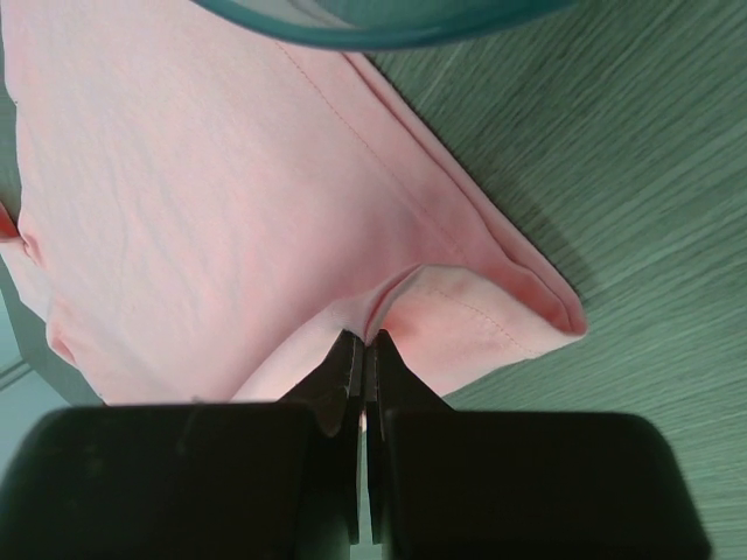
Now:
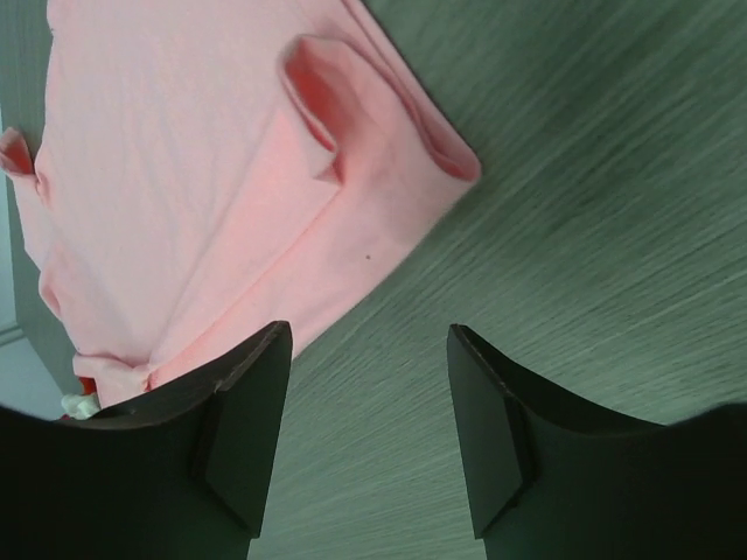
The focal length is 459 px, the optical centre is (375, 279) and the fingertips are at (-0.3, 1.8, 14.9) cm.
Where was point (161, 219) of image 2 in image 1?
[178, 286]
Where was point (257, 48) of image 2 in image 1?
[273, 135]
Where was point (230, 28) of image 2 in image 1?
[239, 113]
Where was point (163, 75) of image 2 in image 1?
[161, 152]
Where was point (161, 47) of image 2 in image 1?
[154, 125]
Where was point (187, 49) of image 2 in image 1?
[186, 129]
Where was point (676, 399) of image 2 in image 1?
out of view
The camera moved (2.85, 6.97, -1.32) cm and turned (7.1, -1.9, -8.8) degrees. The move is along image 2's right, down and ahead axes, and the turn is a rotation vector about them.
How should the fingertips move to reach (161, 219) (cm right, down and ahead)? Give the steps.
In image 1: (178, 286)
Lens distortion: small
Corrected for the turn = (178, 286) rotated by (-7.1, 1.9, 8.8) degrees = (192, 314)
Shift in y = 314 − 219 = 95 px
Pixels from centre = 314 − 279 = 35 px
Depth = (focal length × move down − pixels from centre × move ahead) ÷ shift = (459 × 6.97 − 35 × (-1.32)) ÷ 95 = (3199.23 − (-46.2)) ÷ 95 = 3245.43 ÷ 95 = 34.2 cm
Right of the camera ≈ -16.1 cm
Down from the camera ≈ -4.5 cm
From the fingertips = (right, down, depth) − fingertips = (-16.1, -4.5, 34.2) − (-0.3, 1.8, 14.9) = (-15.8, -6.3, 19.3) cm
Between the fingers? no
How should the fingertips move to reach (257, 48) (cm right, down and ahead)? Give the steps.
In image 1: (273, 135)
Lens distortion: small
Corrected for the turn = (273, 135) rotated by (-7.1, 1.9, 8.8) degrees = (310, 184)
Shift in y = 184 − 48 = 136 px
Pixels from centre = 184 − 279 = -95 px
Depth = (focal length × move down − pixels from centre × move ahead) ÷ shift = (459 × 6.97 − (-95) × (-1.32)) ÷ 136 = (3199.23 − 125.4) ÷ 136 = 3073.83 ÷ 136 = 22.6 cm
Right of the camera ≈ -5.9 cm
Down from the camera ≈ -11.5 cm
From the fingertips = (right, down, depth) − fingertips = (-5.9, -11.5, 22.6) − (-0.3, 1.8, 14.9) = (-5.6, -13.3, 7.7) cm
Between the fingers? no
